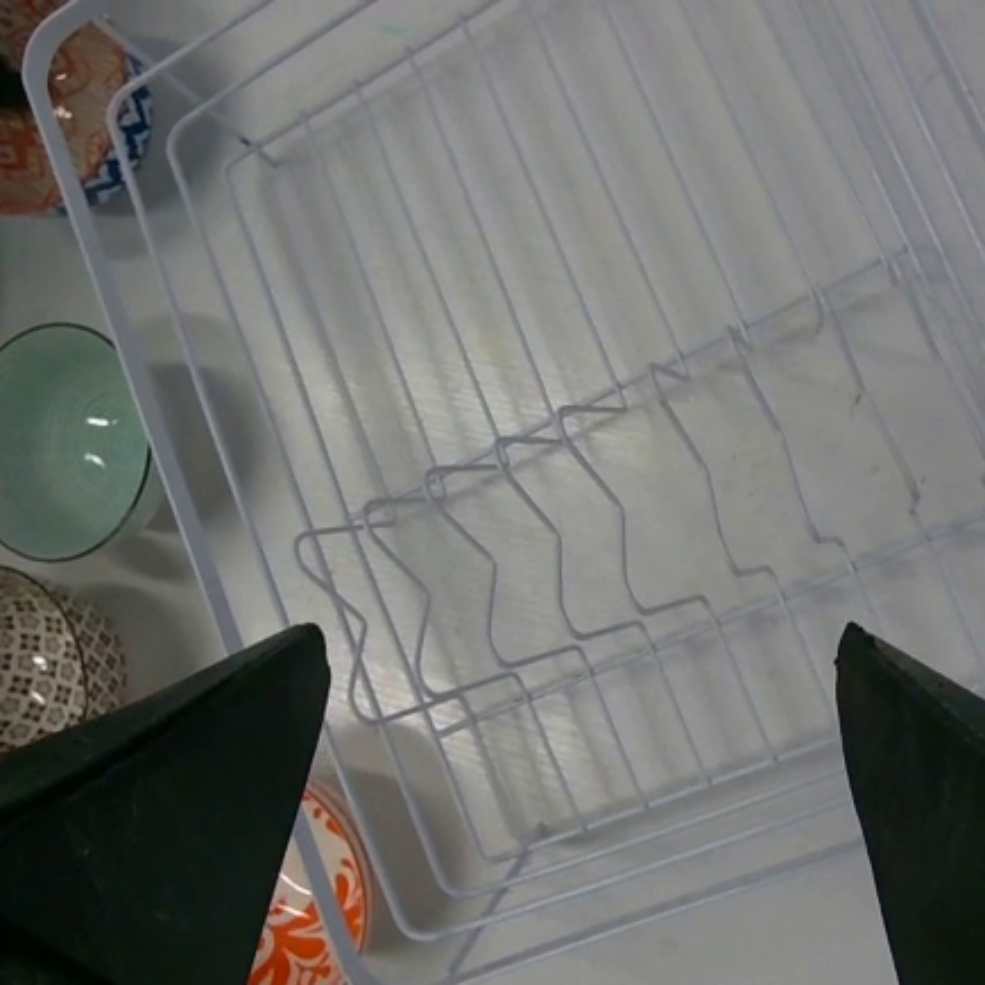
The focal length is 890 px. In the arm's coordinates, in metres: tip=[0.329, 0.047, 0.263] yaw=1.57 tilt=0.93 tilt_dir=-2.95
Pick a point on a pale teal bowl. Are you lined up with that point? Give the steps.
Pale teal bowl: pixel (60, 476)
Spot straight below the gripper: (749, 598)
Offset right in the image ≈ -0.350 m
Offset up in the image ≈ 0.060 m
Image right, in the arm's axes = (cos(yaw), sin(yaw)) = (cos(1.57), sin(1.57)) = (0.001, 1.000)
Image up, in the arm's axes = (-sin(yaw), cos(yaw)) = (-1.000, 0.001)
Move = offset right · image right + offset up · image up = -0.350 · (0.001, 1.000) + 0.060 · (-1.000, 0.001) = (-0.060, -0.350) m
Goal = tip + move = (0.329, 0.047) + (-0.060, -0.350) = (0.269, -0.303) m
Distance to move = √((-0.060)² + (-0.350)²) = 0.355 m
Lined up (within 0.02 m)? 0.355 ≥ 0.02, so no
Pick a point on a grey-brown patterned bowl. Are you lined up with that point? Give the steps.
Grey-brown patterned bowl: pixel (10, 662)
Spot straight below the gripper: (749, 598)
Offset right in the image ≈ -0.373 m
Offset up in the image ≈ -0.036 m
Image right, in the arm's axes = (cos(yaw), sin(yaw)) = (cos(1.57), sin(1.57)) = (0.001, 1.000)
Image up, in the arm's axes = (-sin(yaw), cos(yaw)) = (-1.000, 0.001)
Move = offset right · image right + offset up · image up = -0.373 · (0.001, 1.000) + (-0.036) · (-1.000, 0.001) = (0.036, -0.373) m
Goal = tip + move = (0.329, 0.047) + (0.036, -0.373) = (0.365, -0.326) m
Distance to move = √(0.036² + (-0.373)²) = 0.375 m
Lined up (within 0.02 m)? 0.375 ≥ 0.02, so no
